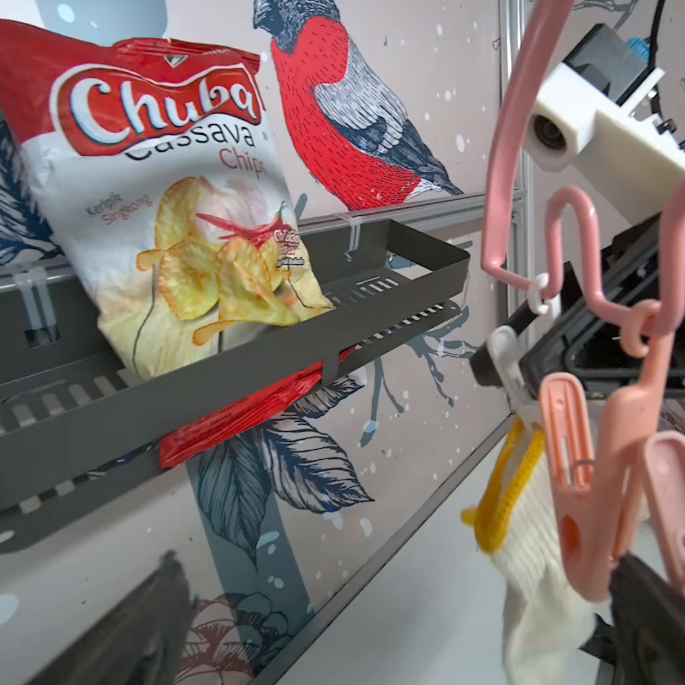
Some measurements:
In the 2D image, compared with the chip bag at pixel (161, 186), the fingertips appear lower.
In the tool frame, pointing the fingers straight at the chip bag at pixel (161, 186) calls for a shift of 14 centimeters to the left and 5 centimeters up.
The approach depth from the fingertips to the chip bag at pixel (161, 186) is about 20 centimeters.
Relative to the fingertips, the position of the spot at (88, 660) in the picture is lower.
